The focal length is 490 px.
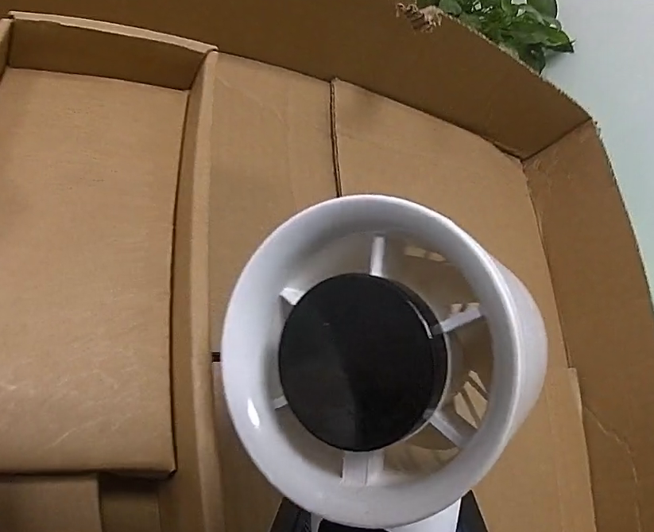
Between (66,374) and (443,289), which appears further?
(66,374)

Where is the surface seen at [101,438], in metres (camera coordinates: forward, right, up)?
(0.138, -0.074, -0.051)

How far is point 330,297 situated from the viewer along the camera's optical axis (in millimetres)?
86

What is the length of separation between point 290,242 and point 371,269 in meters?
0.016

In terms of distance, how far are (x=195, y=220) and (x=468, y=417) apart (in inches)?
4.95

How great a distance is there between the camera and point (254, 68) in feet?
0.789

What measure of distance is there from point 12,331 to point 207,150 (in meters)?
0.099

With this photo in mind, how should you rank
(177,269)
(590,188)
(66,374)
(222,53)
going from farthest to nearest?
(590,188) → (222,53) → (177,269) → (66,374)

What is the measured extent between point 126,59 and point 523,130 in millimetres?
246

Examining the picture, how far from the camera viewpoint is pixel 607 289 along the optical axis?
27.7cm

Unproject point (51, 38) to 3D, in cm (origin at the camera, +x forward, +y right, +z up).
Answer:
(17.5, -12.1, 10.7)

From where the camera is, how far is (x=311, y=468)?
8.2cm

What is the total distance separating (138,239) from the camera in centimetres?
17.6

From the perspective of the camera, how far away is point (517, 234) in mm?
302

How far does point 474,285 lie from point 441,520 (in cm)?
4.6

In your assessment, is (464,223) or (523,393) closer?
(523,393)

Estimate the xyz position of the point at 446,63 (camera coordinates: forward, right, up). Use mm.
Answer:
(248, 62, 114)

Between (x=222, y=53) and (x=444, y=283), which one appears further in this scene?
(x=222, y=53)

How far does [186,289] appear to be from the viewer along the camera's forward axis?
16.2 centimetres

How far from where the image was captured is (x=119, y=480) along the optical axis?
13.7cm

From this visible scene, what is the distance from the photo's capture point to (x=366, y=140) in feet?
0.847

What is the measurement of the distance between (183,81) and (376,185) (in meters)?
0.110

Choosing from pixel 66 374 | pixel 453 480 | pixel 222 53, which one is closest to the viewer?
pixel 453 480
